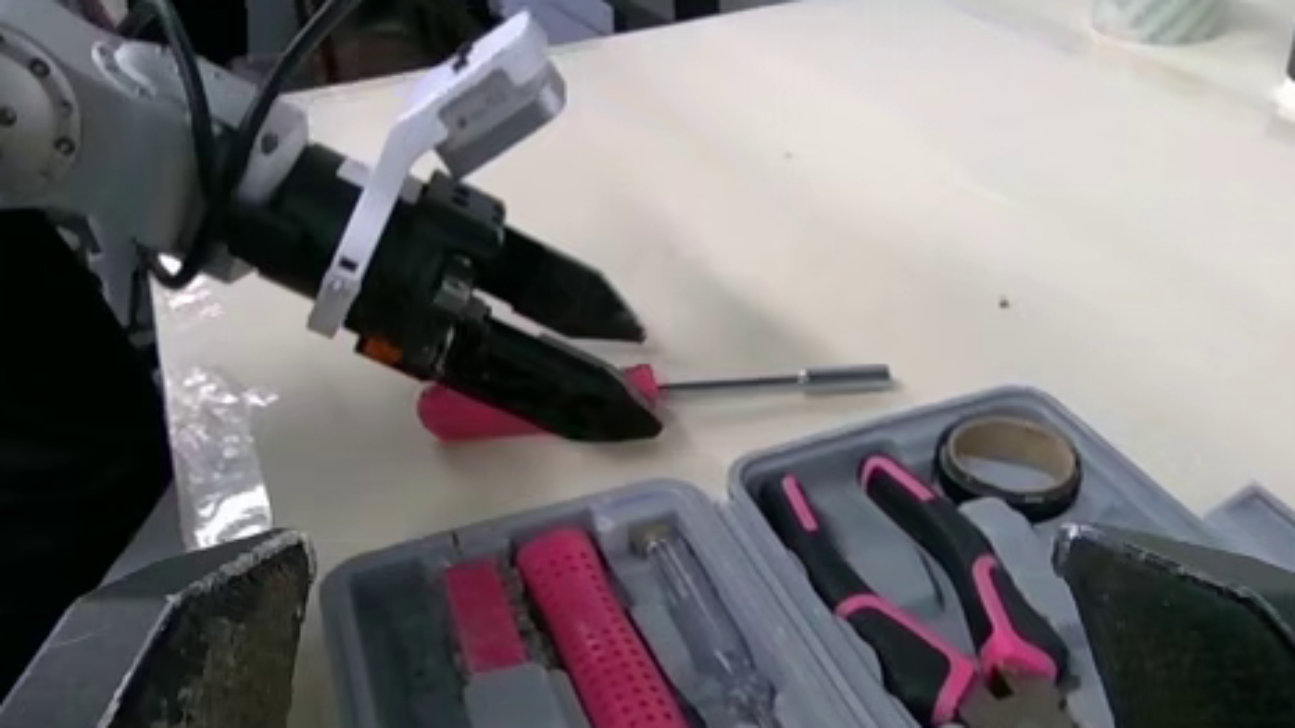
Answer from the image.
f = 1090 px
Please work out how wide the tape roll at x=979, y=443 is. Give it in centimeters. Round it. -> 4 centimeters
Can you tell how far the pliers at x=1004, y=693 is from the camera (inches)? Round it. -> 11 inches
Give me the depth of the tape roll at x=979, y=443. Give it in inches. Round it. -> 14 inches
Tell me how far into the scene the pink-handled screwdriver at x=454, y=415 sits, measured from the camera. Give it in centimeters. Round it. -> 39 centimeters
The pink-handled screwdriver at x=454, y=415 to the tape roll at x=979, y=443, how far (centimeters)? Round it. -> 18 centimeters
